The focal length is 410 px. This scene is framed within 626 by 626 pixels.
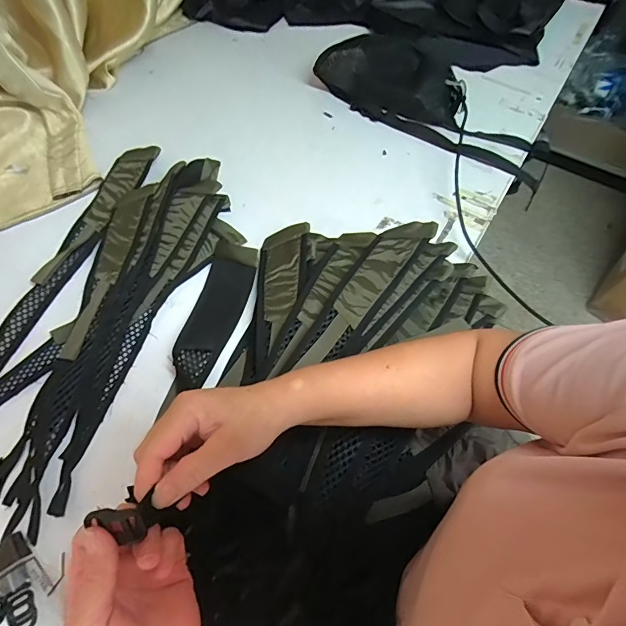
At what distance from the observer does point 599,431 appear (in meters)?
0.25

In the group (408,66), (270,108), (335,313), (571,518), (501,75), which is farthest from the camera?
(501,75)

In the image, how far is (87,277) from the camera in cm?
59.6

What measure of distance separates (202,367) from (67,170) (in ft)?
1.44

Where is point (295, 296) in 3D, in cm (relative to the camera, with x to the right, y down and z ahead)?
(-2.3, -2.2, 55.5)

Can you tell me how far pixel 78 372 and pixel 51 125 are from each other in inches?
19.66

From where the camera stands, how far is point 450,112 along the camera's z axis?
30.84 inches

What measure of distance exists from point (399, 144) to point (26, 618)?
0.84 m

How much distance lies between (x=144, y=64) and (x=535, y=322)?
139.2 cm

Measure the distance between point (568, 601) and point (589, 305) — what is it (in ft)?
4.91

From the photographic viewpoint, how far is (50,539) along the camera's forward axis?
17.44 inches

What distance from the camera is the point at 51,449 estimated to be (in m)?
0.48

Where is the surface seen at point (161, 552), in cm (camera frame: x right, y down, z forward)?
(-9.7, 15.4, 26.5)

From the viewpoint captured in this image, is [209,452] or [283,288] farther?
[283,288]

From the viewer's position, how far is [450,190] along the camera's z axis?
0.70 meters

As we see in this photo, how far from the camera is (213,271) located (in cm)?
61.4

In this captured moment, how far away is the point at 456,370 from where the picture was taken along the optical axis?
1.225 ft

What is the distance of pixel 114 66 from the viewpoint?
0.80 m

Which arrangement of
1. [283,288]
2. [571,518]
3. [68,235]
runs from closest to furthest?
[571,518] < [283,288] < [68,235]

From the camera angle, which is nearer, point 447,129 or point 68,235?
point 68,235

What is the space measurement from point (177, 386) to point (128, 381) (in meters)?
0.08

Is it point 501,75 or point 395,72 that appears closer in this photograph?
point 395,72

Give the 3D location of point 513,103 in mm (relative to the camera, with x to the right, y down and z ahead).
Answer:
(409, -427, 840)
